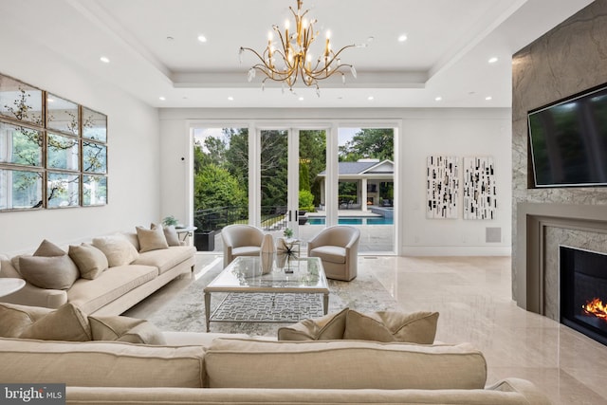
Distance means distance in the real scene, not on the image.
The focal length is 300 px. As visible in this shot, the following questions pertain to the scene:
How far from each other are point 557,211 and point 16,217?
550 cm

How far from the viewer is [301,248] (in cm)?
645

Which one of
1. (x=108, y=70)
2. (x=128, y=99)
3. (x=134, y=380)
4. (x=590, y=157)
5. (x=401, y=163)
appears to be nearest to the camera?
(x=134, y=380)

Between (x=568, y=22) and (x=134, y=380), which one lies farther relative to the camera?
(x=568, y=22)

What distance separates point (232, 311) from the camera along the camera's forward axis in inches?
128

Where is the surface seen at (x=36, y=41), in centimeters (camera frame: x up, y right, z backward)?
(179, -297, -338)

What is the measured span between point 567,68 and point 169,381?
3.99 m

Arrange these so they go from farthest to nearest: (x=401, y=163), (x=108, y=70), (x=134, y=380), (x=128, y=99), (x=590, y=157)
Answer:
(x=401, y=163)
(x=128, y=99)
(x=108, y=70)
(x=590, y=157)
(x=134, y=380)

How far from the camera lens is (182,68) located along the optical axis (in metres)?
4.80

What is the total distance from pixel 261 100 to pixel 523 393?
5.48m

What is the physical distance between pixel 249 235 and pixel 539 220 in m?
3.87

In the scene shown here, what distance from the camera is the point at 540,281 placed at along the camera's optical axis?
337cm

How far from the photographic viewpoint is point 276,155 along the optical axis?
20.7 feet

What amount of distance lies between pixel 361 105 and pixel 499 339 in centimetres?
453

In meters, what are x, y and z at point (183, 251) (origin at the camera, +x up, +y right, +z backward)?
(-0.71, -1.73, -4.39)

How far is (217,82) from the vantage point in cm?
493

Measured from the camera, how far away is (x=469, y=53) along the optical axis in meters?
3.74

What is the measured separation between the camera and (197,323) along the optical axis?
3.00 meters

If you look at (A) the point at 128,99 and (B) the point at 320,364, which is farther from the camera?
(A) the point at 128,99

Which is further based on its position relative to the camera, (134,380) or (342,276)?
(342,276)

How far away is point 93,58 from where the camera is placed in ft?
12.6

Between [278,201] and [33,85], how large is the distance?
4.07m

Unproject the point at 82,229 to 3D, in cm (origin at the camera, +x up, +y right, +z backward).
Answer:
(-36, -299, -411)
